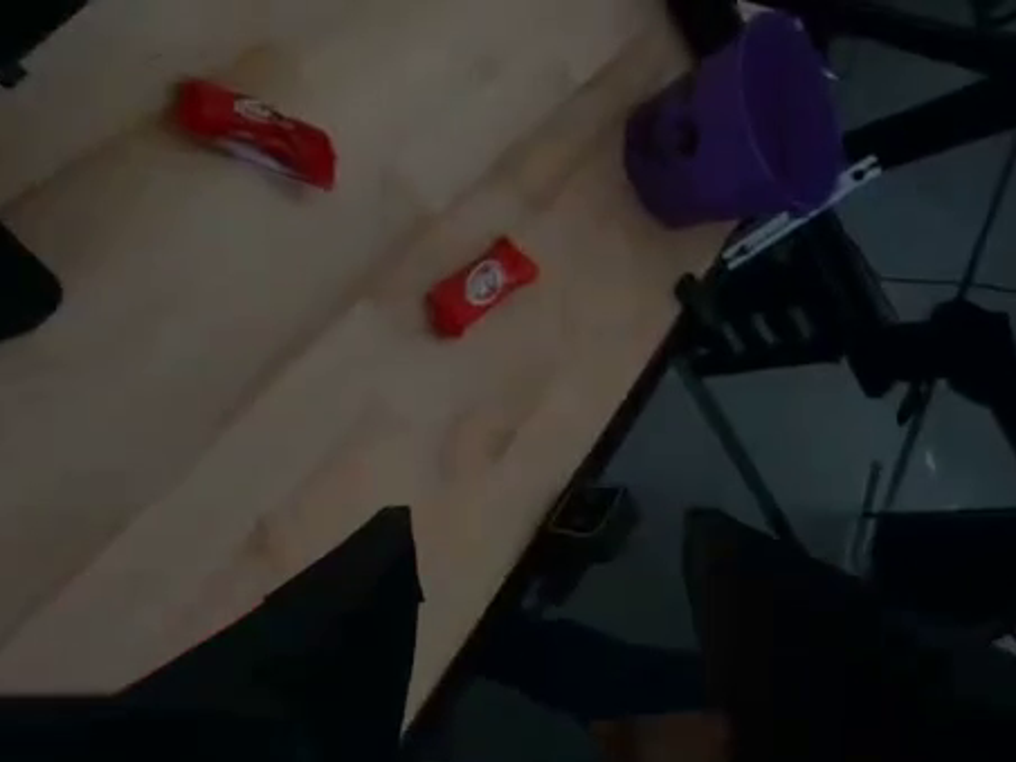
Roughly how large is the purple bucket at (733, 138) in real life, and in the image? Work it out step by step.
Actual size ≈ 16.4 cm
Edges: (626, 150), (829, 102)
Size in pixels = √((829 - 626)² + (150 - 102)²) = 209 px
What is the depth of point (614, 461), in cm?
56.1
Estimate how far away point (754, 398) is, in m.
2.284
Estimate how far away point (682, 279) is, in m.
0.624
